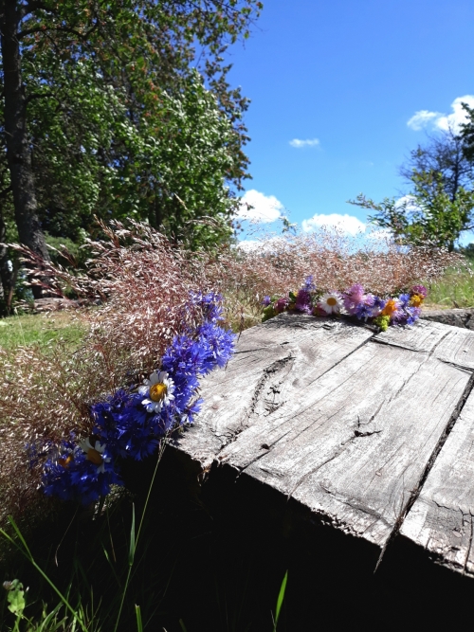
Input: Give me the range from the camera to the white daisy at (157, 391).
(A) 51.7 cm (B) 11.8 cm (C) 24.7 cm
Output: (A)
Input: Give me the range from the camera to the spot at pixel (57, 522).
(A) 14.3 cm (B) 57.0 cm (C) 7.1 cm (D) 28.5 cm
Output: (B)
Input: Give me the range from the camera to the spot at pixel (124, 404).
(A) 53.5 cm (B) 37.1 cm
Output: (A)
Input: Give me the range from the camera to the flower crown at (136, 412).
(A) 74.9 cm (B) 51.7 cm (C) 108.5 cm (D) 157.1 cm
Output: (B)
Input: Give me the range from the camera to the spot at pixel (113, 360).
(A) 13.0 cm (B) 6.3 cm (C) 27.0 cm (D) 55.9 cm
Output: (D)
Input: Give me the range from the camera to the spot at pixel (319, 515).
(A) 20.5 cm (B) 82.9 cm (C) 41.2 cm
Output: (C)
